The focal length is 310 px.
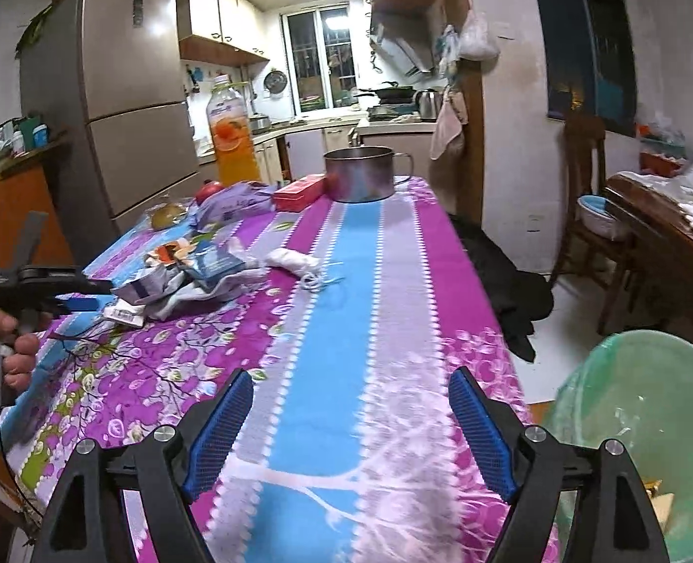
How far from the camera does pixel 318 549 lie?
11.8cm

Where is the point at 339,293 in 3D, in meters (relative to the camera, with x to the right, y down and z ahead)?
(-0.007, 0.012, 0.321)

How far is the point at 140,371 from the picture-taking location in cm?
24.5

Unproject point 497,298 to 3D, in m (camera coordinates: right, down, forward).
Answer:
(0.639, 0.067, 1.180)

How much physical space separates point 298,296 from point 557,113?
5.140 feet

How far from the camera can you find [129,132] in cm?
79.0

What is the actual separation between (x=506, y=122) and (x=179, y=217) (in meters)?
1.37

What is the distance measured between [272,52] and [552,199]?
3.23 m

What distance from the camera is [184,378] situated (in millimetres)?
237

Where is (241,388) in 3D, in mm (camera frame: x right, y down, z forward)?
(-38, 38, 101)

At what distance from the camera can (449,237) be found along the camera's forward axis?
0.41 m

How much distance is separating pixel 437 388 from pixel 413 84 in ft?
8.96

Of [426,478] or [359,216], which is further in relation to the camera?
[359,216]

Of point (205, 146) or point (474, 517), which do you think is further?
point (205, 146)

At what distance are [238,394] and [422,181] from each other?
65.5 cm

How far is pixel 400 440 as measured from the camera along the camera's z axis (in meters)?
0.17

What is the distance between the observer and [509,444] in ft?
0.21

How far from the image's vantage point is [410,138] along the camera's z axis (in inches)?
58.11

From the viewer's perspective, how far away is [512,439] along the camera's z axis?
0.220 ft

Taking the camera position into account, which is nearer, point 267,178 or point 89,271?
point 89,271

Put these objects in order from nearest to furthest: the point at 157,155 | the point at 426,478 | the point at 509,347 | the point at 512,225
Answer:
the point at 426,478 → the point at 157,155 → the point at 509,347 → the point at 512,225

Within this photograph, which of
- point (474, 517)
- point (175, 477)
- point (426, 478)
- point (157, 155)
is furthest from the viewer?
point (157, 155)

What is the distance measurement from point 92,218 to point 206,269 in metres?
0.91
